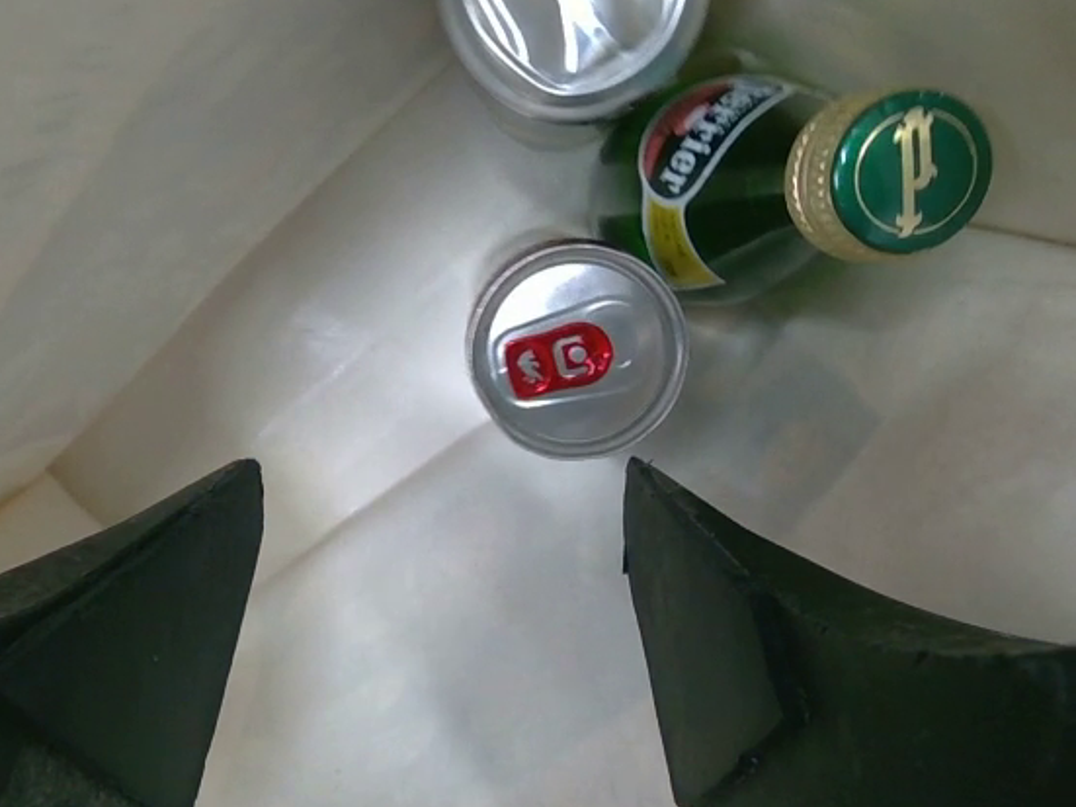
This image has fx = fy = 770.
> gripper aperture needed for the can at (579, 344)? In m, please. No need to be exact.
0.05m
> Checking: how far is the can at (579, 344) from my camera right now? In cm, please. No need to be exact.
18cm
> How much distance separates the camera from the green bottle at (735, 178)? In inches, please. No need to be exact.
6in
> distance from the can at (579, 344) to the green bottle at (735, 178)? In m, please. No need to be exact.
0.05m
